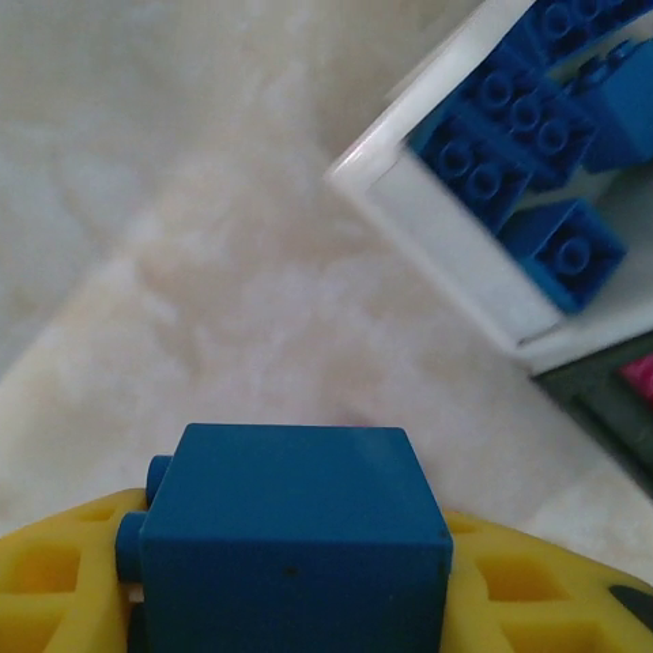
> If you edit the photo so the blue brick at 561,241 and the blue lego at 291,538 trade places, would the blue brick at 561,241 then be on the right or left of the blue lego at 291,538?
left
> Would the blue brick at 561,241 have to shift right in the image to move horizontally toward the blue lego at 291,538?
no
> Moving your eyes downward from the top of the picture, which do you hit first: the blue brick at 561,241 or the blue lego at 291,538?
the blue brick
